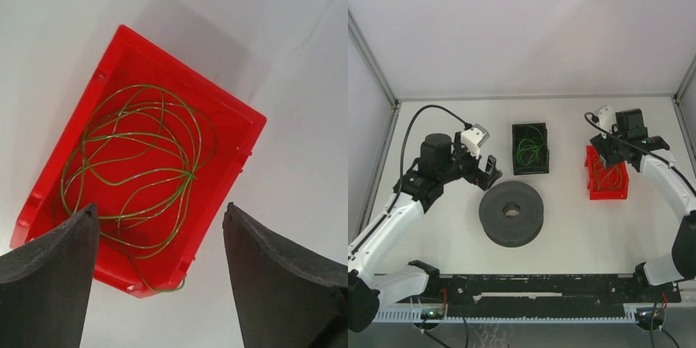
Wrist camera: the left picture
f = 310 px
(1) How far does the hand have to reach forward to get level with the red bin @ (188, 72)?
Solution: 9.8 cm
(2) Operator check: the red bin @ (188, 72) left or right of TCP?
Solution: right
